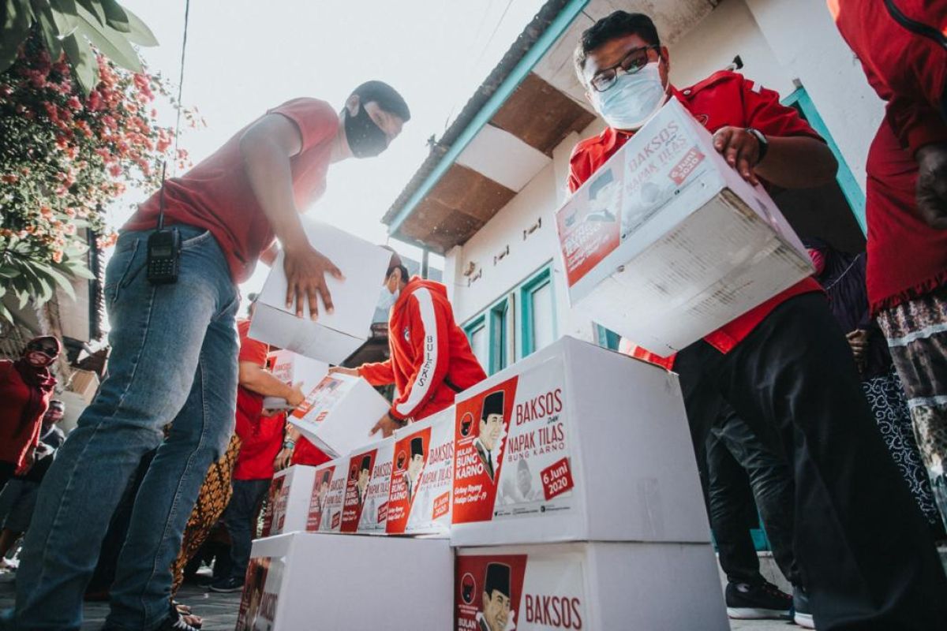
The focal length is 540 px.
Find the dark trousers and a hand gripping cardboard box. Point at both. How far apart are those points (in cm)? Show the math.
Dark trousers: pixel (737, 504), depth ≈ 152.7 cm
Hand gripping cardboard box: pixel (673, 238), depth ≈ 78.0 cm
Gap across the image ≈ 79.1 cm
Depth gap = 152.7 - 78.0 = 74.7 cm
Distance = sqrt(gap across the image^2 + depth gap^2) = sqrt(79.1^2 + 74.7^2) = 108.8 cm
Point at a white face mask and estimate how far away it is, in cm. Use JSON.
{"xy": [631, 98], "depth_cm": 108.8}
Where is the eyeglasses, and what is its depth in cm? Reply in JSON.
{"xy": [624, 65], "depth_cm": 110.1}
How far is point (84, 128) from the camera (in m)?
2.625
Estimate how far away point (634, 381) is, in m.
0.950
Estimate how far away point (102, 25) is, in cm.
133.8
